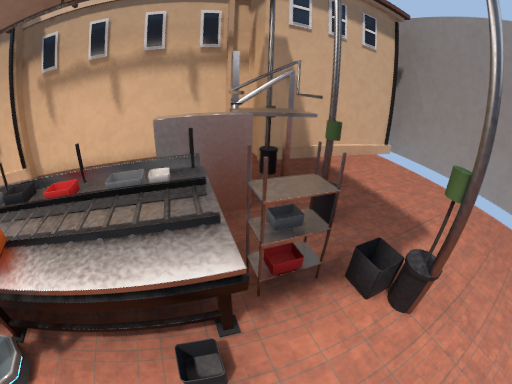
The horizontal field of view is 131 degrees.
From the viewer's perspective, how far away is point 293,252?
230.8 cm

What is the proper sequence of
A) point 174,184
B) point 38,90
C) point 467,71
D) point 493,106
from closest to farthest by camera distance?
point 493,106 → point 174,184 → point 38,90 → point 467,71

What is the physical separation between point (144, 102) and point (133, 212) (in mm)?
4964

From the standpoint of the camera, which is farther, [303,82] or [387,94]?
[387,94]

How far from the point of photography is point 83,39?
3.901m

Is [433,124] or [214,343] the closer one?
[214,343]

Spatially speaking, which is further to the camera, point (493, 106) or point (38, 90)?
point (38, 90)

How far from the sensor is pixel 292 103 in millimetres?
4064

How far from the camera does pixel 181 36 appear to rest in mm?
4984

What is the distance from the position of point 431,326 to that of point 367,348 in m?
0.849

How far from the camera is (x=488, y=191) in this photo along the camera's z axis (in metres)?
4.446

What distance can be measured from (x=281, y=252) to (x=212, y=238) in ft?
3.168

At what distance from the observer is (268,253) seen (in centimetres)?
225.4

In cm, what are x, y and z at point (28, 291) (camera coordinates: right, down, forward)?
(-158.9, 69.5, 85.5)

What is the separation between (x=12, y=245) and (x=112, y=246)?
1193 millimetres

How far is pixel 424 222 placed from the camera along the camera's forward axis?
334.1cm

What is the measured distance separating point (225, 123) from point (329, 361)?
119.32 inches

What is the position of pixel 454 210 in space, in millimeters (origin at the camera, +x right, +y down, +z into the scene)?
(4618, 430, 3730)

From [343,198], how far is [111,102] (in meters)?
6.503

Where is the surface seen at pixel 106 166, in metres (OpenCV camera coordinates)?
(-1.986, -0.339, 2.494)

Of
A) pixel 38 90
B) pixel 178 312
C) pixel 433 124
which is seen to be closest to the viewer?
pixel 178 312

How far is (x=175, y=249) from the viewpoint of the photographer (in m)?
1.477

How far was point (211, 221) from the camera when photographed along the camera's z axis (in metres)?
1.747
